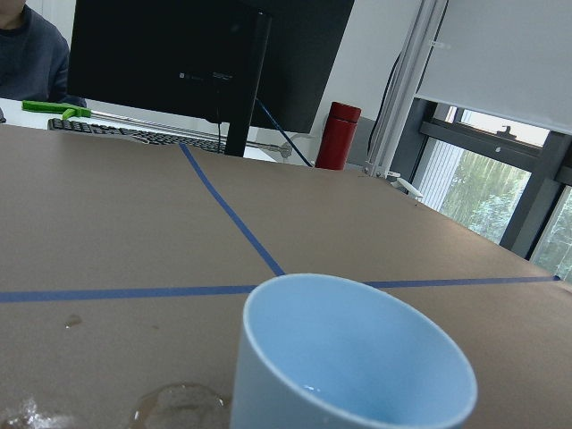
Operator: Looking at this photo, what's the depth of pixel (x=192, y=382) (inches)?
Robot: 8.5 in
Operator: Looking at this photo, what's the depth of pixel (x=140, y=43) (inches)?
Robot: 26.5 in
Operator: Looking at this photo, what's the depth of pixel (x=92, y=353) (inches)?
Robot: 8.5 in
